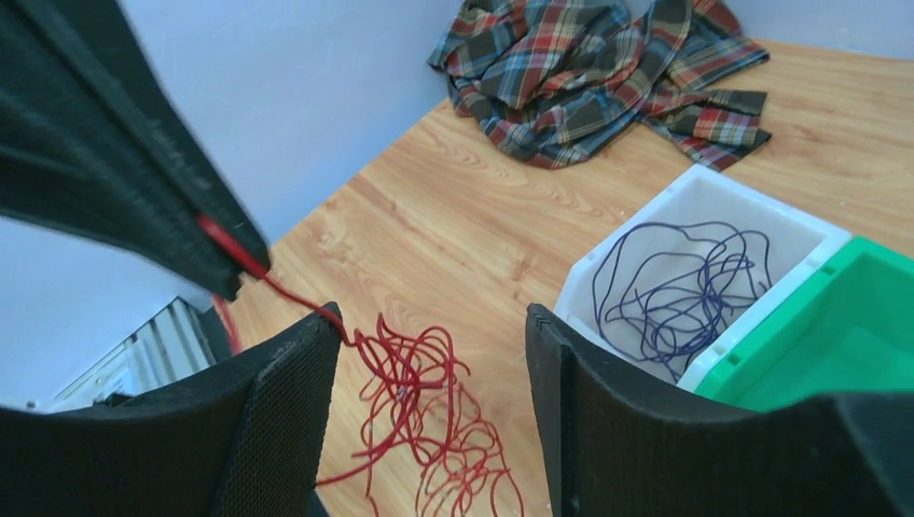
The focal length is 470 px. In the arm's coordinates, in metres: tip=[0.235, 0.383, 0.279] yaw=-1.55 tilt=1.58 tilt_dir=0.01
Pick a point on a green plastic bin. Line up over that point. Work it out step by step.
Green plastic bin: pixel (829, 344)
Spot straight below the gripper: (562, 506)
Error right in the image ≈ 0.212 m
Error up in the image ≈ 0.090 m
Image right, in the arm's axes = (cos(yaw), sin(yaw)) = (cos(-1.55), sin(-1.55)) = (0.021, -1.000)
Image up, in the arm's axes = (-sin(yaw), cos(yaw)) = (1.000, 0.021)
Move = error right * image right + error up * image up = 0.212 * (0.021, -1.000) + 0.090 * (1.000, 0.021) = (0.094, -0.210) m
Target = tip + move = (0.235, 0.383) + (0.094, -0.210) = (0.329, 0.173) m
Length of the move = sqrt(0.094^2 + (-0.210)^2) = 0.230 m
Lined up to begin with (within 0.02 m)? 0.230 >= 0.02, so no
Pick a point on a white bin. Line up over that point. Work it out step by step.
White bin: pixel (703, 198)
Spot straight below the gripper: (562, 506)
Error right in the image ≈ 0.158 m
Error up in the image ≈ 0.201 m
Image right, in the arm's axes = (cos(yaw), sin(yaw)) = (cos(-1.55), sin(-1.55)) = (0.021, -1.000)
Image up, in the arm's axes = (-sin(yaw), cos(yaw)) = (1.000, 0.021)
Move = error right * image right + error up * image up = 0.158 * (0.021, -1.000) + 0.201 * (1.000, 0.021) = (0.204, -0.154) m
Target = tip + move = (0.235, 0.383) + (0.204, -0.154) = (0.439, 0.229) m
Length of the move = sqrt(0.204^2 + (-0.154)^2) = 0.256 m
Lined up to begin with (within 0.02 m)? 0.256 >= 0.02, so no
